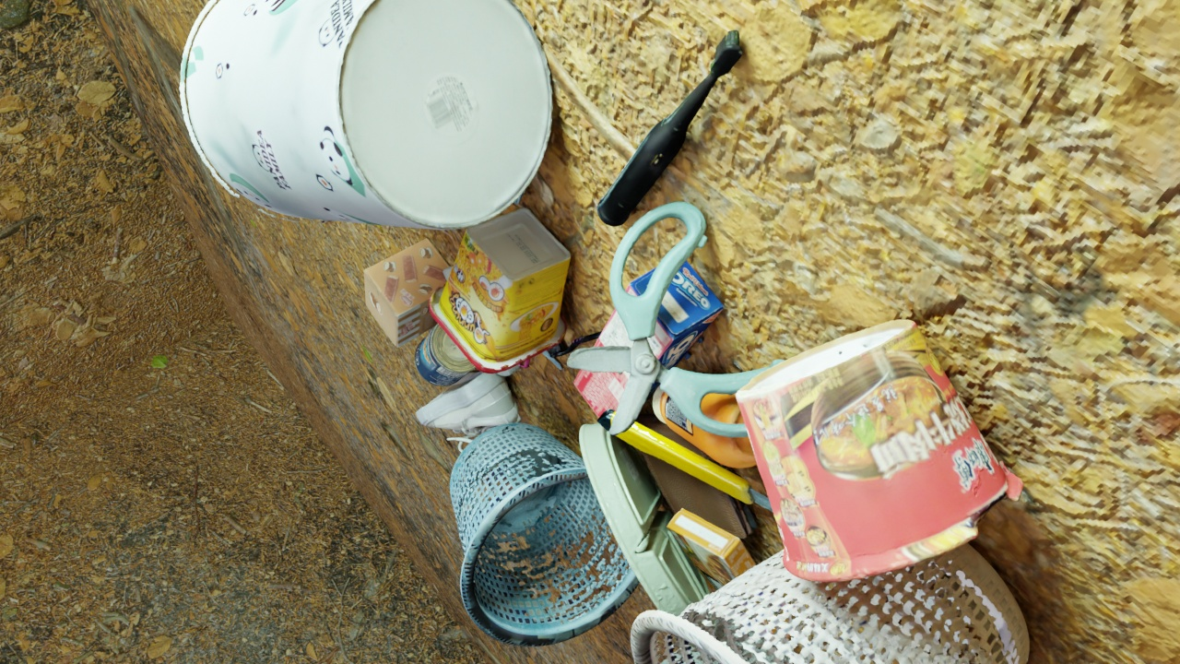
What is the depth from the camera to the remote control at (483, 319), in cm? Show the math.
Edge pixels: (482, 252), (482, 371)
Real size parallel to the image plane ~ 14.5 cm
Size in pixels = 371 - 252 = 119 px
Focal length ~ 850 px
Depth = focal length * real size / size in pixels = 850 * 14.5 / 119 = 103.6 cm
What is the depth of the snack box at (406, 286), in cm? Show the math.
Edge pixels: (367, 309), (448, 265)
Real size parallel to the image plane ~ 11.7 cm
Size in pixels = sqrt((448 - 367)**2 + (309 - 265)**2) = 92 px
Depth = focal length * real size / size in pixels = 850 * 11.7 / 92 = 108.1 cm
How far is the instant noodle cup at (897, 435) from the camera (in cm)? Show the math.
Edge pixels: (784, 563), (1019, 478)
Real size parallel to the image plane ~ 14.4 cm
Size in pixels = sqrt((1019 - 784)**2 + (563 - 478)**2) = 250 px
Depth = focal length * real size / size in pixels = 850 * 14.4 / 250 = 49.0 cm
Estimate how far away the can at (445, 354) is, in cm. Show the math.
Edge pixels: (433, 326), (472, 373)
Real size parallel to the image plane ~ 8.0 cm
Size in pixels = sqrt((472 - 433)**2 + (373 - 326)**2) = 61 px
Depth = focal length * real size / size in pixels = 850 * 8.0 / 61 = 111.5 cm
